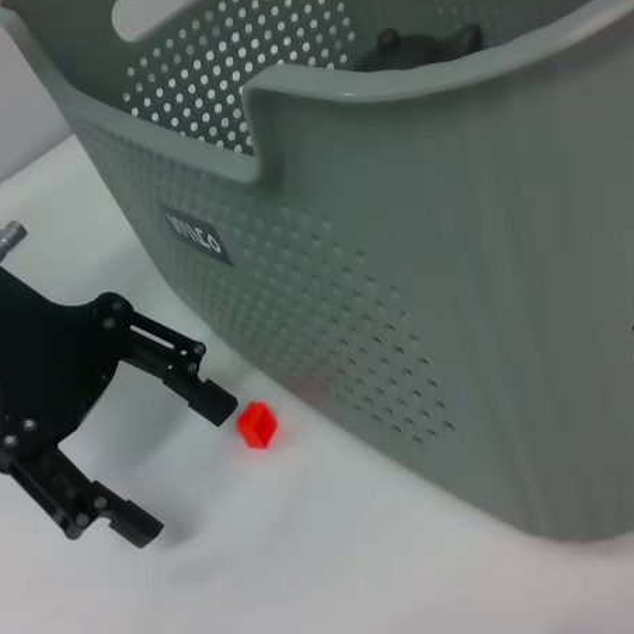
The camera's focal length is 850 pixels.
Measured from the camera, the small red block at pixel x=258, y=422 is 38.6 centimeters away.
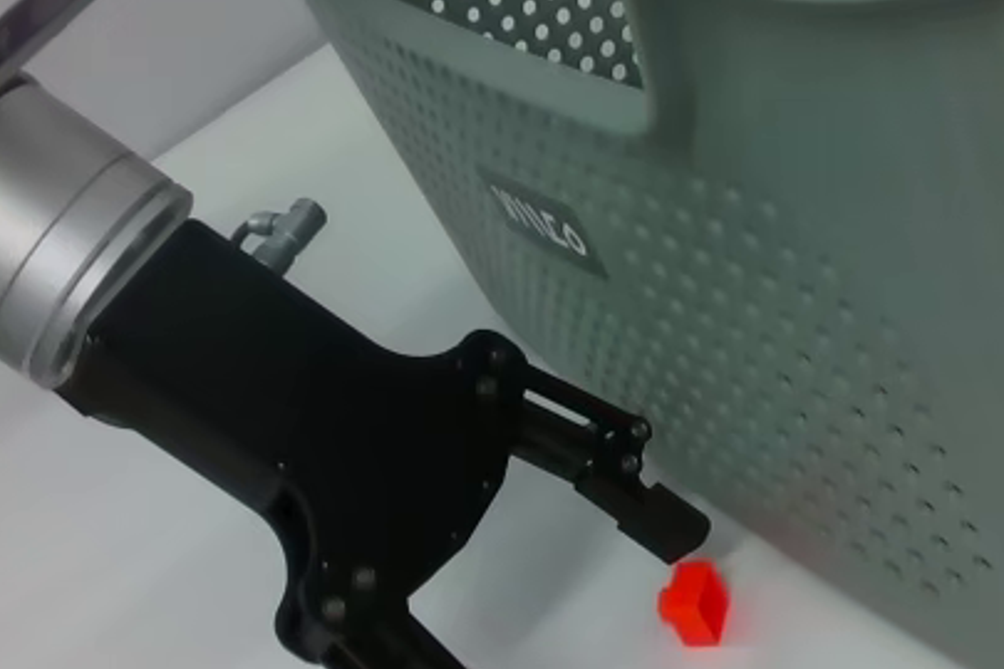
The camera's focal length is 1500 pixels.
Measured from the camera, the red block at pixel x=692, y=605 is 37.2 centimeters away.
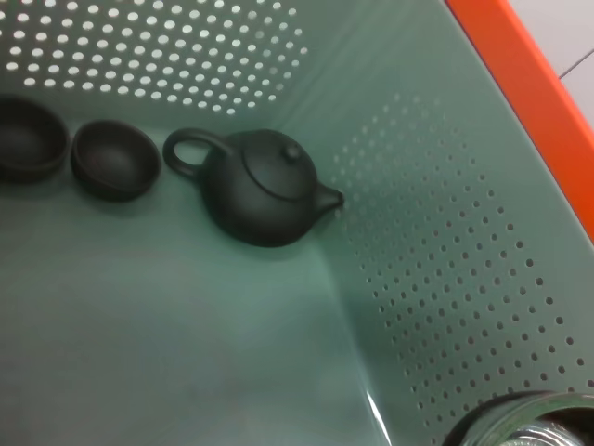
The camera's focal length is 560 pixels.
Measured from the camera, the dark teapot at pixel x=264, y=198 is 34.0 centimeters away.
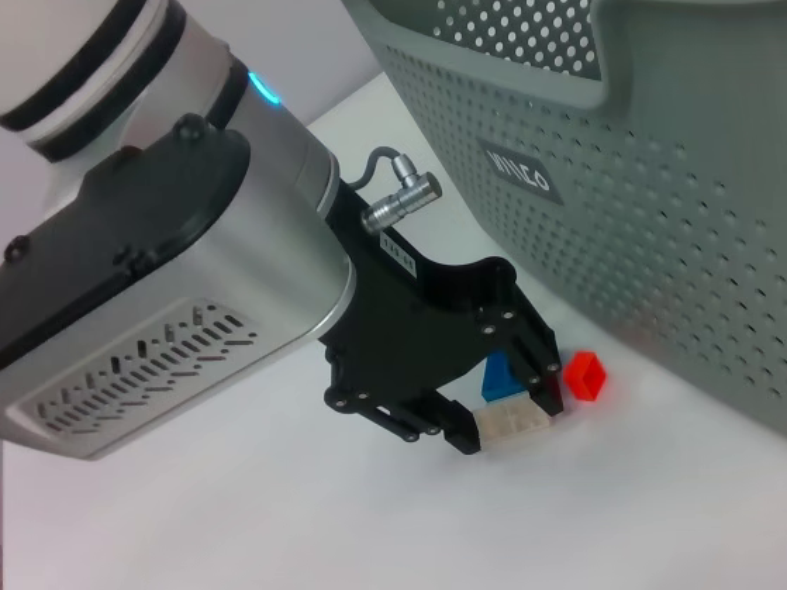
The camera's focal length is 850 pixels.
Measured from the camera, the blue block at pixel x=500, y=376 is 39.0 centimeters away.
